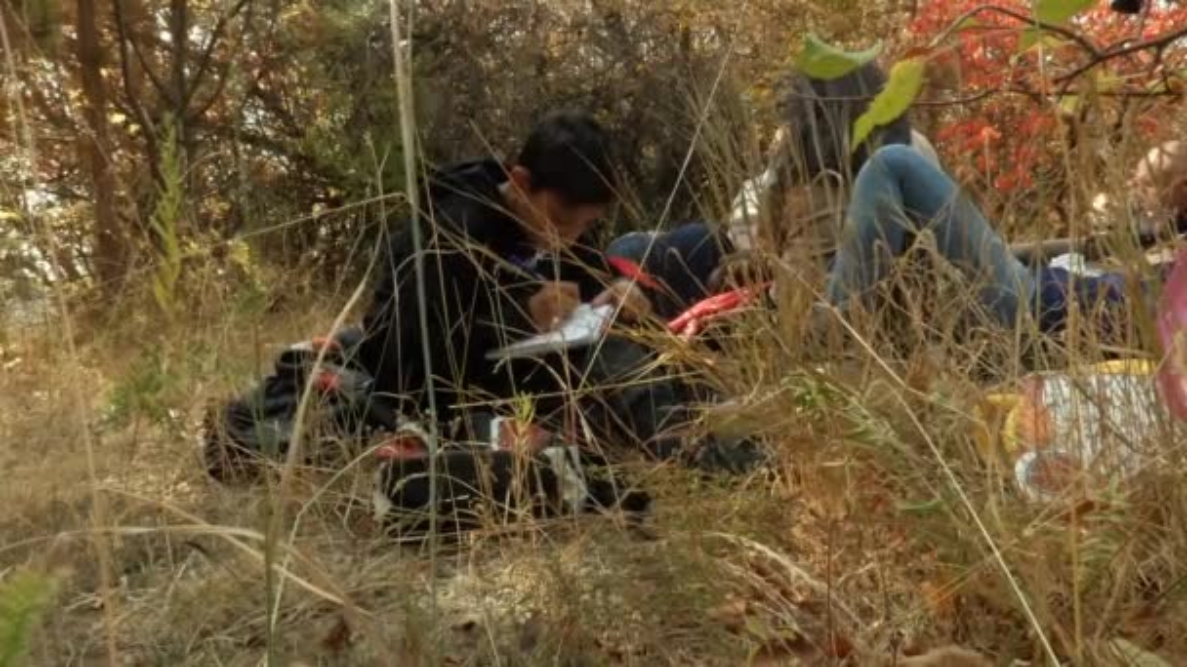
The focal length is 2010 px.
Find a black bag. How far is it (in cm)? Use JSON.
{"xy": [280, 406], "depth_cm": 451.9}
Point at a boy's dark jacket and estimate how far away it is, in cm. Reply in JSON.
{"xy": [465, 295], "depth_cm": 469.0}
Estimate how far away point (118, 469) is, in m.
4.167
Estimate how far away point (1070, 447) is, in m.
3.211
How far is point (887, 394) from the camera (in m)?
3.214
